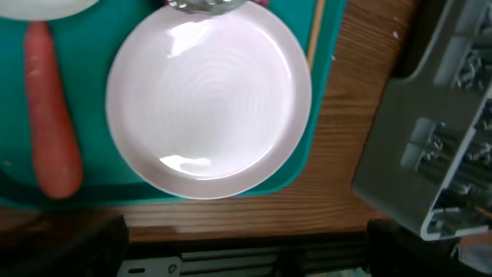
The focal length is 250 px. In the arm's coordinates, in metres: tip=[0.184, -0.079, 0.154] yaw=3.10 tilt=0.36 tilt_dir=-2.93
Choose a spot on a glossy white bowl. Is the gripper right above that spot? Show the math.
Glossy white bowl: pixel (209, 92)
Where the gripper would land: (187, 116)
Error right in the image ≈ 0.022 m
Error up in the image ≈ 0.021 m
Image right, in the arm's axes = (cos(yaw), sin(yaw)) = (cos(3.10), sin(3.10)) = (-0.999, 0.042)
Image up, in the arm's axes = (-sin(yaw), cos(yaw)) = (-0.042, -0.999)
Move = error right · image right + error up · image up = 0.022 · (-0.999, 0.042) + 0.021 · (-0.042, -0.999) = (-0.023, -0.020) m
New position = tip + move = (0.184, -0.079) + (-0.023, -0.020) = (0.161, -0.099) m
Length of the move = √((-0.023)² + (-0.020)²) = 0.030 m
Lined up (within 0.02 m)? 0.030 ≥ 0.02, so no
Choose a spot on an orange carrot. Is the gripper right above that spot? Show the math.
Orange carrot: pixel (57, 160)
Where the gripper would land: (187, 116)
Error right in the image ≈ -0.103 m
Error up in the image ≈ -0.020 m
Image right, in the arm's axes = (cos(yaw), sin(yaw)) = (cos(3.10), sin(3.10)) = (-0.999, 0.042)
Image up, in the arm's axes = (-sin(yaw), cos(yaw)) = (-0.042, -0.999)
Move = error right · image right + error up · image up = -0.103 · (-0.999, 0.042) + (-0.020) · (-0.042, -0.999) = (0.104, 0.016) m
New position = tip + move = (0.184, -0.079) + (0.104, 0.016) = (0.288, -0.063) m
Length of the move = √(0.104² + 0.016²) = 0.105 m
Lined up (within 0.02 m)? 0.105 ≥ 0.02, so no
